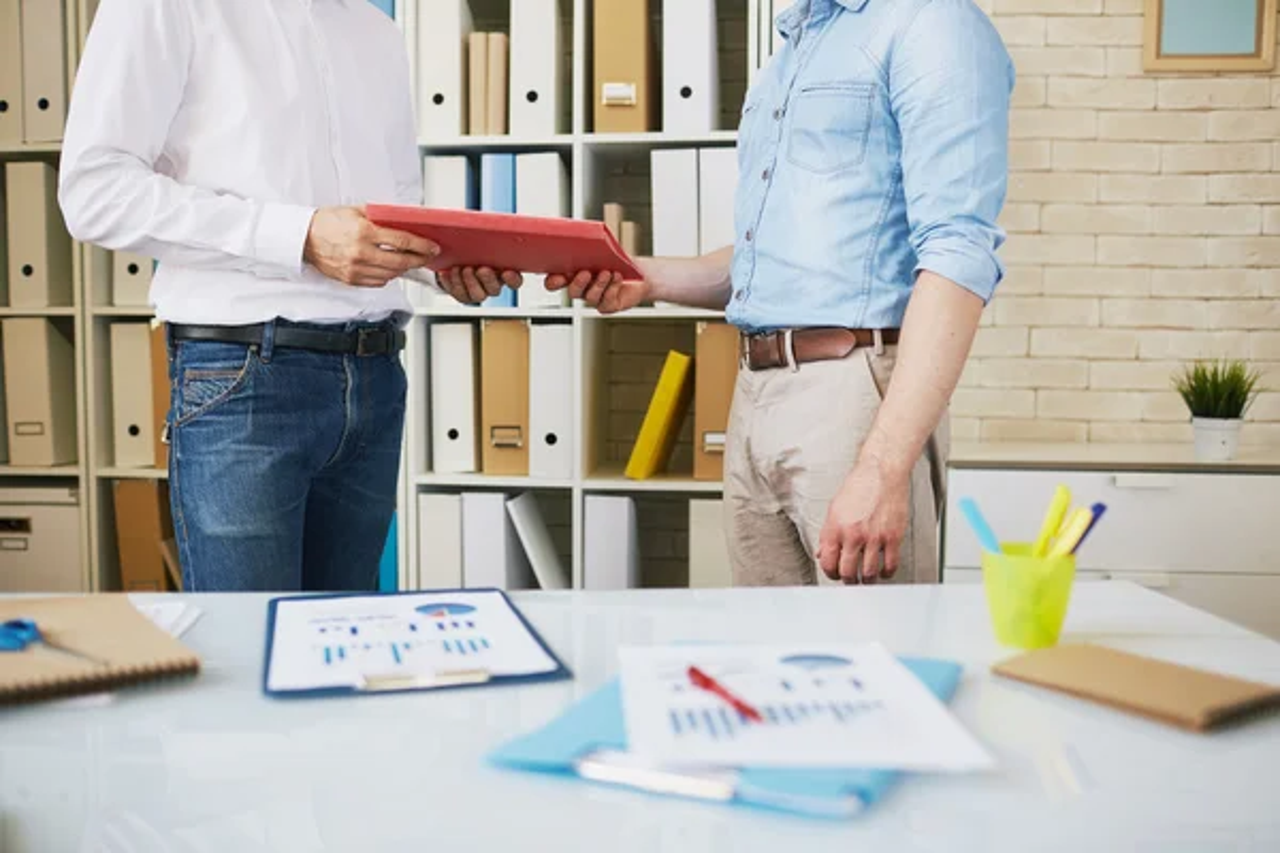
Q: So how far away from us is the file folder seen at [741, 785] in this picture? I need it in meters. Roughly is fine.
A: 1.1 metres.
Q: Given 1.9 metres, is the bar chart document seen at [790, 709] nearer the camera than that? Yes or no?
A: Yes.
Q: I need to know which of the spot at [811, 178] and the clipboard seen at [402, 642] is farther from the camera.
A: The spot at [811, 178].
